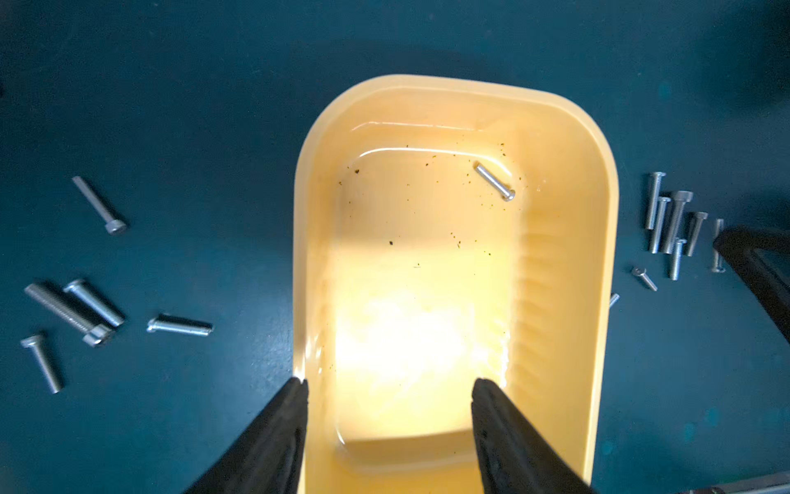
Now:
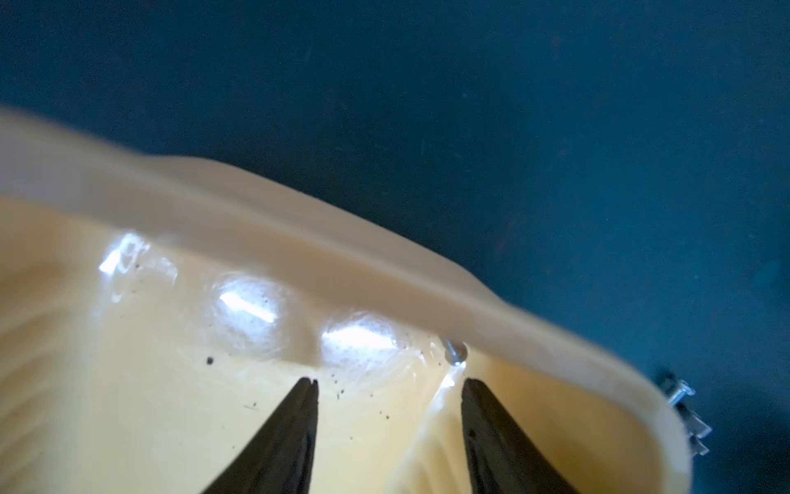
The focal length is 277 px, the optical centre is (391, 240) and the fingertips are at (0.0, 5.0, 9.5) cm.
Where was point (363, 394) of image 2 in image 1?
[471, 241]
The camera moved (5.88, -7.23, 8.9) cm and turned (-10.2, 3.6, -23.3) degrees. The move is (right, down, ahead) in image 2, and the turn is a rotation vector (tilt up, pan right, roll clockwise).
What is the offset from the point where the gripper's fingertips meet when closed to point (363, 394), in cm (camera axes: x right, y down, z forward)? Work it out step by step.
Match in image 1: (471, 241)
Lens distortion: small
With the camera's turn undone = (471, 241) rotated by (10.2, -3.6, 23.3) degrees = (456, 221)
Parallax in y = 221 - 394 = -173 px
Pixels from centre = 221 - 240 = -19 px
Depth = (focal length × move down - pixels from centre × move ahead) / parallax = (277 × (-7.23) - (-19) × 8.9) / (-173) = (-2002.71 - (-169.1)) / (-173) = -1833.61 / (-173) = 10.6 cm
Right of the camera ≈ -1.1 cm
Down from the camera ≈ 5.6 cm
From the fingertips = (right, down, depth) - fingertips = (-1.1, 5.6, 10.6) - (0.0, 5.0, 9.5) = (-1.1, 0.6, 1.1) cm
Between the fingers? maybe
